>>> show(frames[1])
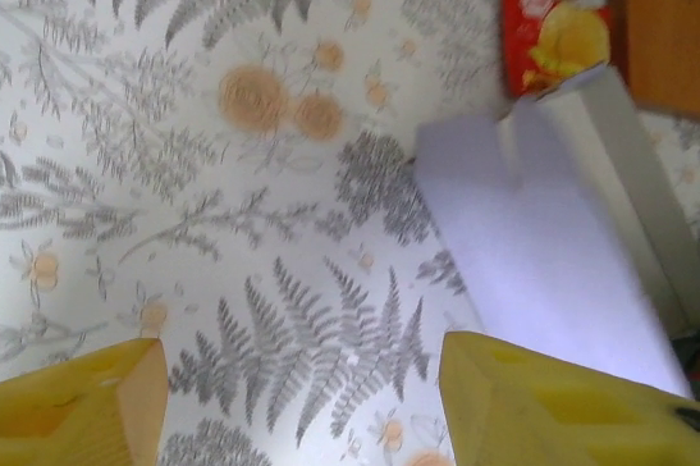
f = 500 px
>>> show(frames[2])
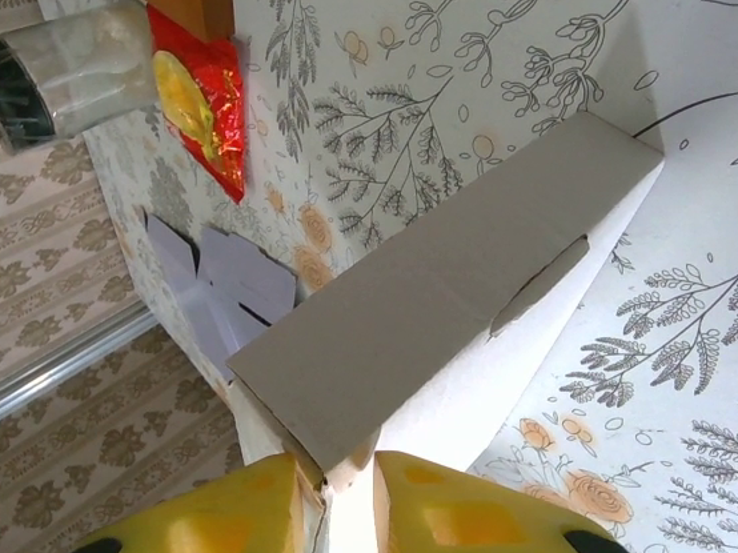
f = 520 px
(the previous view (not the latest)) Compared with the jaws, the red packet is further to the right in the image.
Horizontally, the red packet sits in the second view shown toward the left.
